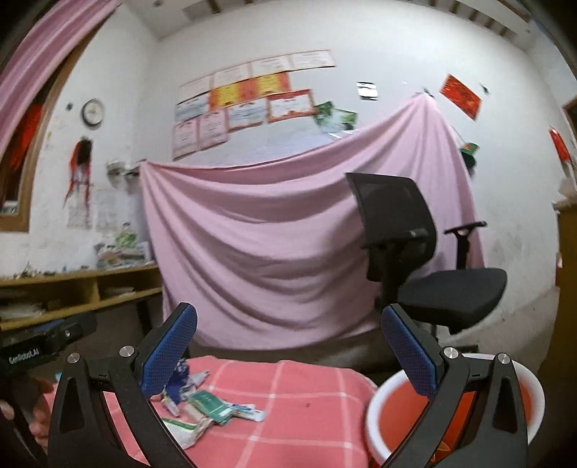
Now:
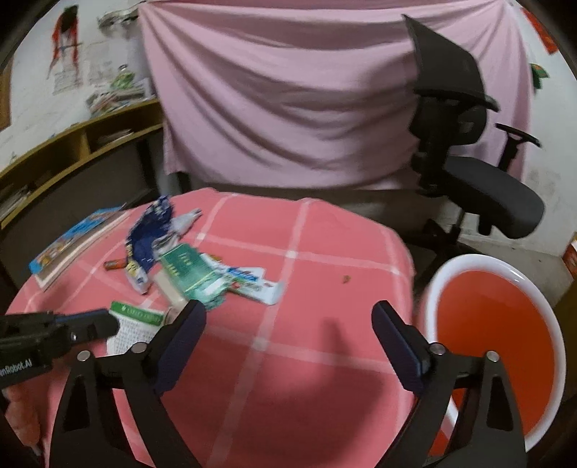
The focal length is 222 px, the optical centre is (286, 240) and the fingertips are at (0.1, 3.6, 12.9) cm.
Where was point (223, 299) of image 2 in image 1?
[230, 420]
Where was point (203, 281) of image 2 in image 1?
[218, 409]
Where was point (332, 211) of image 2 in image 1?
[300, 366]
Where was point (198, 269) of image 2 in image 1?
[215, 403]
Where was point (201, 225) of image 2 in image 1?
[210, 381]
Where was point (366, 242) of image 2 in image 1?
[323, 382]
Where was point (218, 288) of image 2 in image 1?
[227, 412]
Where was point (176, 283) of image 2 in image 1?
[202, 410]
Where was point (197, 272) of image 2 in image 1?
[214, 404]
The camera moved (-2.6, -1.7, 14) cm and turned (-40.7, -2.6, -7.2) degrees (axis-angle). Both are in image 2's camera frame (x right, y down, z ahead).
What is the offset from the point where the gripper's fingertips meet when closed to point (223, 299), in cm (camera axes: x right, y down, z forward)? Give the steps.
Match in image 1: (230, 420)
Lens distortion: too large to triangulate
Estimated depth: about 16.7 cm
Right of the camera: about -5.0 cm
Down from the camera: about 4.7 cm
From the fingertips = (right, down, depth) - fingertips = (-5.0, 4.7, 16.7) - (0.1, 3.6, 12.9) = (-5.1, 1.1, 3.8) cm
Between the fingers? no
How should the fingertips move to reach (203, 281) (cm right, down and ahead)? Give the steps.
Match in image 1: (218, 409)
Lens distortion: too large to triangulate
Estimated depth: about 15.3 cm
Right of the camera: about -6.0 cm
Down from the camera: about 3.0 cm
From the fingertips = (right, down, depth) - fingertips = (-6.0, 3.0, 15.3) - (0.1, 3.6, 12.9) = (-6.1, -0.6, 2.4) cm
Between the fingers? no
